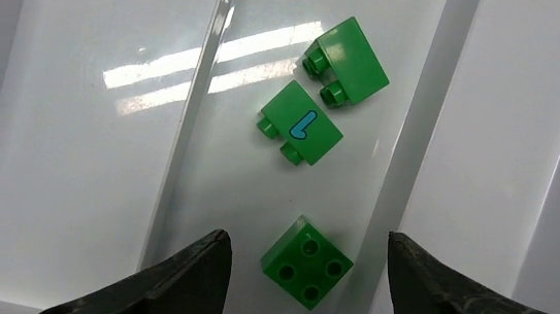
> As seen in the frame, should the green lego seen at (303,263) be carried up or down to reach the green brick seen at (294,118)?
Up
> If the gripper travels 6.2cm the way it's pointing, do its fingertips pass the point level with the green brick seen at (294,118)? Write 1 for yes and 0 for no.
1
